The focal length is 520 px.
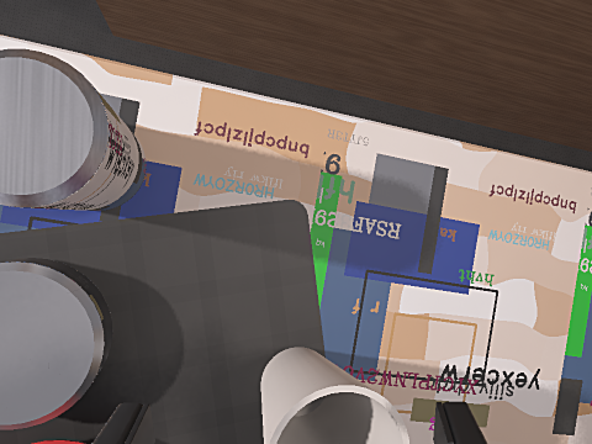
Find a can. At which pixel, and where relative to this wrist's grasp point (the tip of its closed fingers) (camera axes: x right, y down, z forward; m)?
(35, 135), offset (-0.085, -0.083, 0.036)

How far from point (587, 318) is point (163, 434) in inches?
11.90

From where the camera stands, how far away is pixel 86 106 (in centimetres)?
18.0

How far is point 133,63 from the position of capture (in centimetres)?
111.1

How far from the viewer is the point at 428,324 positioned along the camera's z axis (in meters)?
0.34

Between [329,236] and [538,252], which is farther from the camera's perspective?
[538,252]

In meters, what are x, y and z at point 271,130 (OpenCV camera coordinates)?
(-0.015, -0.057, 0.325)

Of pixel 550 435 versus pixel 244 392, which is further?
pixel 550 435

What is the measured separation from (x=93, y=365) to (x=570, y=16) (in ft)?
2.25

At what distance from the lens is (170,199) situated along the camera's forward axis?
0.32m

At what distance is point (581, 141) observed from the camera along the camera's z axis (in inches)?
48.27

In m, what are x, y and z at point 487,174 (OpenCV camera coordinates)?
(0.133, -0.033, 0.352)

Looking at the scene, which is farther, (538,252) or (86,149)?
(538,252)

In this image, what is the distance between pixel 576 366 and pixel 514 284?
0.08m

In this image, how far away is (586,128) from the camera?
1119 millimetres

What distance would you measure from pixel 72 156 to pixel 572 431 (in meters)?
0.38

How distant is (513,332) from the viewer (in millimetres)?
357

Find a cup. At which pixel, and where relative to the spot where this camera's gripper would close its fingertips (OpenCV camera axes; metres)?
(328, 413), offset (0.021, 0.062, 0.172)

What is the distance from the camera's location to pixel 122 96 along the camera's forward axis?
1.017 ft
